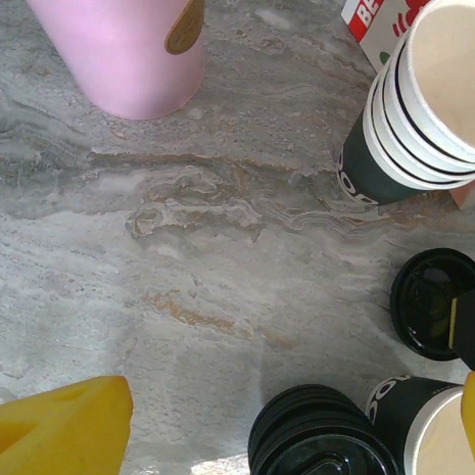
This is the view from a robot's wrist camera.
Q: In a Cartesian frame with y pointing up over the image, would subtracting the y of the black lid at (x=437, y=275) from the y of the pink cup give a negative or positive number?
A: positive
Q: Seen from the camera, would moving leftward make the gripper's sideways miss of the pink cup worse?
A: no
Q: Which way would you flick the black lid, right or left from the camera's view, to widen its gap to the pink cup?
A: right
Q: Sweeping your gaze down the frame from its upper edge, which would you notice first, the pink cup or the black lid?
A: the pink cup
Q: If the robot shifts sideways to the camera's left, does it go toward or away from the black lid?
A: away from
